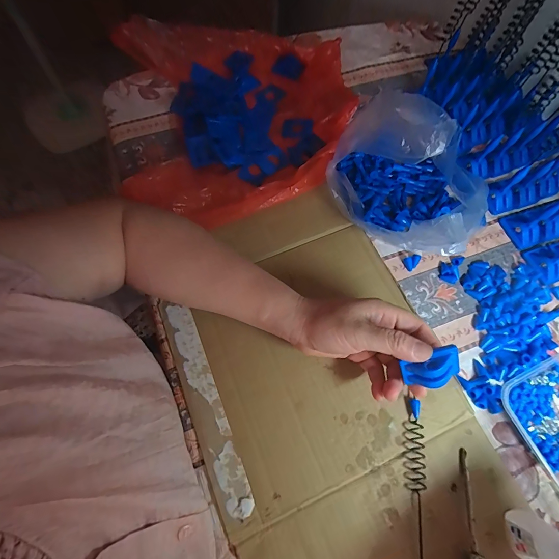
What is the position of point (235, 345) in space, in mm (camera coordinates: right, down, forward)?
(-44, 68, 325)

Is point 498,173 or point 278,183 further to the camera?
point 498,173

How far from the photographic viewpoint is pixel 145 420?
0.249 metres

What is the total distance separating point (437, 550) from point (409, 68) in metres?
0.649

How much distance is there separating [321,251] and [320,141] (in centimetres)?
17.2

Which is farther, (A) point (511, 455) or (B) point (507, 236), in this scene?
(B) point (507, 236)

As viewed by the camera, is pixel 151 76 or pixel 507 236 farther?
pixel 151 76

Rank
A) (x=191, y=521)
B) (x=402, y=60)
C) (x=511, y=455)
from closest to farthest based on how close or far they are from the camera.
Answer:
1. (x=191, y=521)
2. (x=511, y=455)
3. (x=402, y=60)

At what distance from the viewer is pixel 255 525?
0.270 metres

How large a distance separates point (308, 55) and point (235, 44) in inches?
5.65

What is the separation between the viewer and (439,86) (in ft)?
1.637

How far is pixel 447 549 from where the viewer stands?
0.264 metres

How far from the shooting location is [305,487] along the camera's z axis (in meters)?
0.281

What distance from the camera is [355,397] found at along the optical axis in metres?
0.312

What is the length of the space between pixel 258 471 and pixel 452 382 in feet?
0.683

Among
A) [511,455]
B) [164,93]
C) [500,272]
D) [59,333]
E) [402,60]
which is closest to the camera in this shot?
[59,333]

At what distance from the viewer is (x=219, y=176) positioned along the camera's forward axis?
1.302 feet

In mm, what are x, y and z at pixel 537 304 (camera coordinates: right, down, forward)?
(286, 28, 353)

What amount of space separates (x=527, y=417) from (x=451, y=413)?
69mm

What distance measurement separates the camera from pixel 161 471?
0.239 m

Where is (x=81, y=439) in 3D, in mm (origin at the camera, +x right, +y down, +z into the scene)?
(-125, 101, 201)

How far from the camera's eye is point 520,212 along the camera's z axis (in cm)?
41.7

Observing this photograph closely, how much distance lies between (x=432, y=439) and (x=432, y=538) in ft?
0.251
